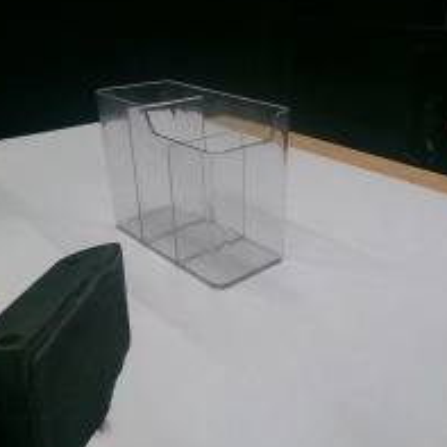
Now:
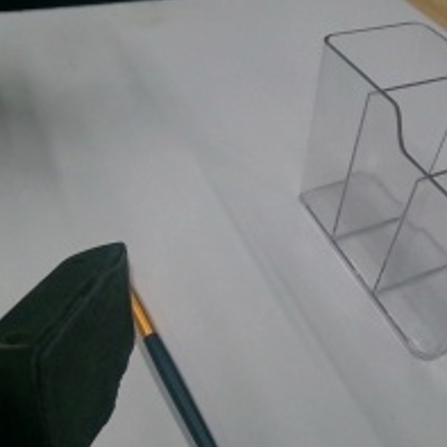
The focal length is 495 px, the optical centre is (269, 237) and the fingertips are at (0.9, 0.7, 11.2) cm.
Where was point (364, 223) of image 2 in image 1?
[167, 228]
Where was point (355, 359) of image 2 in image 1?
[167, 302]
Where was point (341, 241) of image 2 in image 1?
[151, 242]
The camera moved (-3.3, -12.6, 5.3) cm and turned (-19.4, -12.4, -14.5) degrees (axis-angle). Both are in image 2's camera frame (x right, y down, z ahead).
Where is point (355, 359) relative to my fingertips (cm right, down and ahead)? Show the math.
Match in image 1: (167, 302)
Lens distortion: small
Without the rotation = (167, 302) rotated by (19.4, 12.4, 14.5) degrees = (283, 120)
Shift in y = 120 - 359 = -239 px
Pixels from centre = 120 - 237 = -117 px
Depth = (focal length × move down - pixels from centre × move ahead) / shift = (495 × (-12.6) - (-117) × 5.3) / (-239) = (-6237 - (-620.1)) / (-239) = -5616.9 / (-239) = 23.5 cm
Right of the camera = (x - centre x) × depth / focal length = (355 - 269) × 23.5 / 495 = 4.1 cm
Down from the camera = (y - centre y) × depth / focal length = (359 - 237) × 23.5 / 495 = 5.8 cm
From the fingertips = (right, down, depth) - fingertips = (4.1, 5.8, 23.5) - (0.9, 0.7, 11.2) = (3.2, 5.1, 12.3) cm
If I closed now, would that point be between the fingertips? no
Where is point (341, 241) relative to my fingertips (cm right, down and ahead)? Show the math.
Match in image 1: (151, 242)
Lens distortion: small
Without the rotation = (151, 242) rotated by (19.4, 12.4, 14.5) degrees = (281, 54)
Shift in y = 54 - 241 = -187 px
Pixels from centre = 54 - 237 = -183 px
Depth = (focal length × move down - pixels from centre × move ahead) / shift = (495 × (-12.6) - (-183) × 5.3) / (-187) = (-6237 - (-969.9)) / (-187) = -5267.1 / (-187) = 28.2 cm
Right of the camera = (x - centre x) × depth / focal length = (341 - 269) × 28.2 / 495 = 4.1 cm
Down from the camera = (y - centre y) × depth / focal length = (241 - 237) × 28.2 / 495 = 0.2 cm
From the fingertips = (right, down, depth) - fingertips = (4.1, 0.2, 28.2) - (0.9, 0.7, 11.2) = (3.2, -0.5, 17.0) cm
If I closed now, would that point be between the fingertips? no
